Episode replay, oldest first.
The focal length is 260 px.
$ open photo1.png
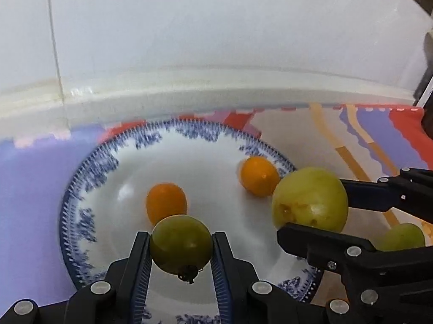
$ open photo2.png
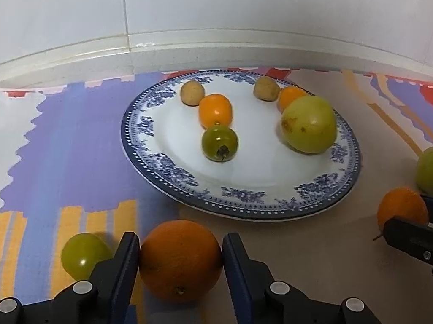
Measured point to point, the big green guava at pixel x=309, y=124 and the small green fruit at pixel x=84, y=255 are 17.9 cm apart.
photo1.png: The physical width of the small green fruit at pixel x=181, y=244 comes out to 2.7 cm.
